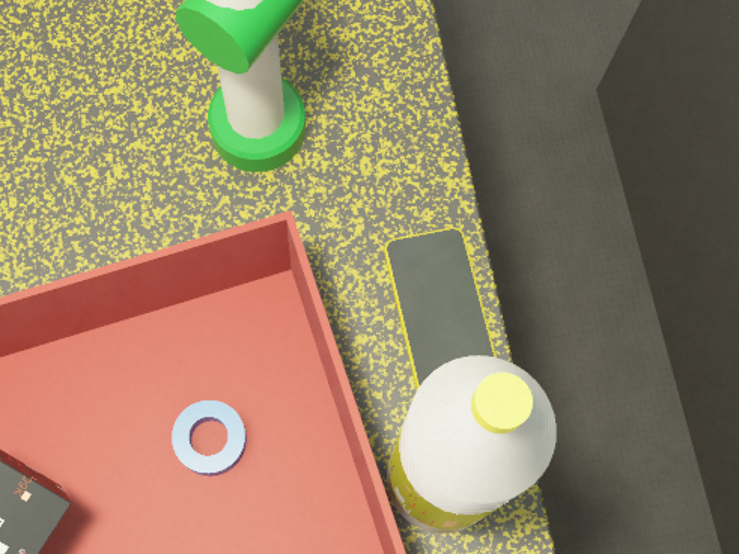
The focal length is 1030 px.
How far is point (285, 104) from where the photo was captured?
2.962ft

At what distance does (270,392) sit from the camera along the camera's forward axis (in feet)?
2.799

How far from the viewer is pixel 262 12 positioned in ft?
2.359

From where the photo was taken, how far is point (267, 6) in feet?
2.363

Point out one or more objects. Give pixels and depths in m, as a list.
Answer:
- bottle [470, 443]: 0.573 m
- phone [437, 300]: 0.879 m

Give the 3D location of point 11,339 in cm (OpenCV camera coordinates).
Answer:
(-29.3, 5.1, 82.1)

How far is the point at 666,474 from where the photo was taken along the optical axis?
1.461 m

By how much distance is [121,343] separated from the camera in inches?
33.89

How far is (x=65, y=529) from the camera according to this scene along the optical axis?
0.810 meters

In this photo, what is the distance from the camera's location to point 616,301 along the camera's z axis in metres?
1.539
